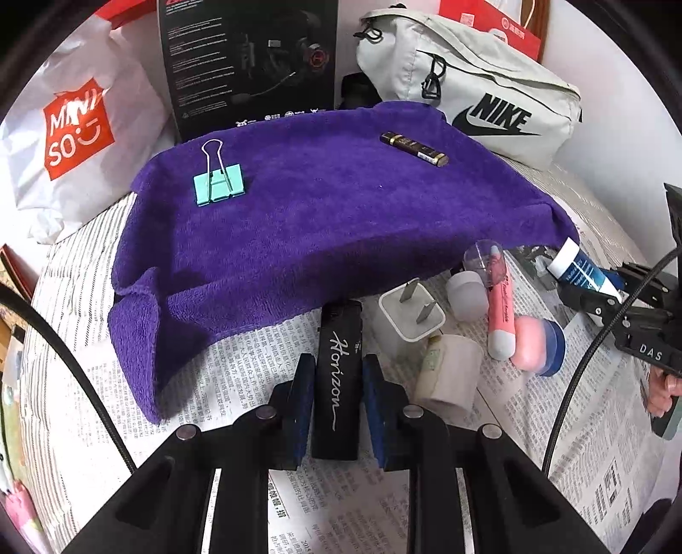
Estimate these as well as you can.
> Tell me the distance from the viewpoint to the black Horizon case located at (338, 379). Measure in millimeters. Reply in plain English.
In this image, the depth of the black Horizon case located at (338, 379) is roughly 114 millimetres.
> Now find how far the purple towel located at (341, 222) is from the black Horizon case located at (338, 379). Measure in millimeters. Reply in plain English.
Measured in 3D, the distance from the black Horizon case located at (338, 379) to the purple towel located at (341, 222) is 110 millimetres.
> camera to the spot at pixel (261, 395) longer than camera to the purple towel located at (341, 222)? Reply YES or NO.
NO
